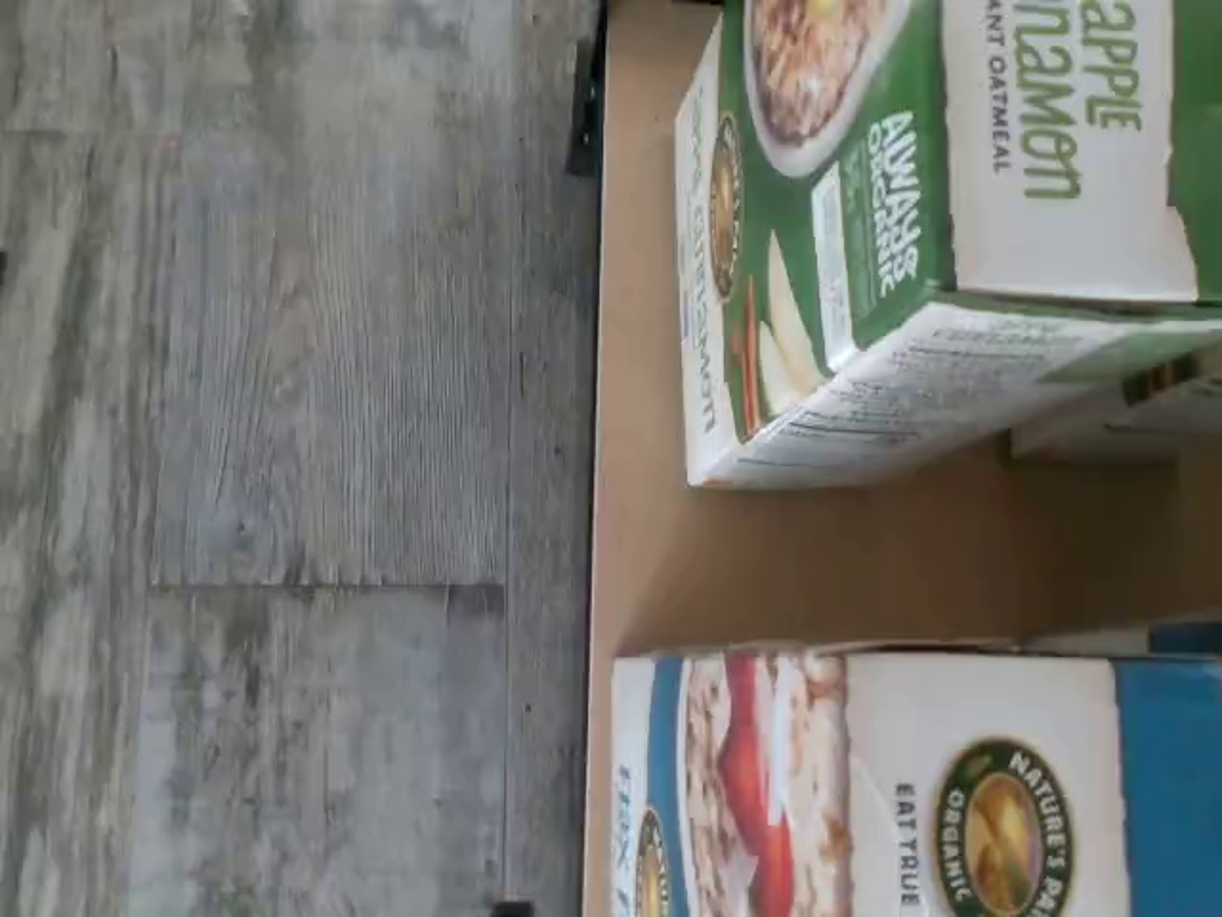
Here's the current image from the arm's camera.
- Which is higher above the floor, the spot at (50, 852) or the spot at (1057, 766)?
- The spot at (1057, 766)
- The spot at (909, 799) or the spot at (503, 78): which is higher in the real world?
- The spot at (909, 799)
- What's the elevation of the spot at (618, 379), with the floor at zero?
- Around 7.9 cm
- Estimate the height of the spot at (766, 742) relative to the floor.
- Around 25.2 cm
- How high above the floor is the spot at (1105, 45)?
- Around 28.1 cm
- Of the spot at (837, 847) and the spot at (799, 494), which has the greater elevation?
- The spot at (837, 847)
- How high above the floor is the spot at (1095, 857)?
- Around 28.0 cm
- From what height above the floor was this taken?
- Around 44.8 cm
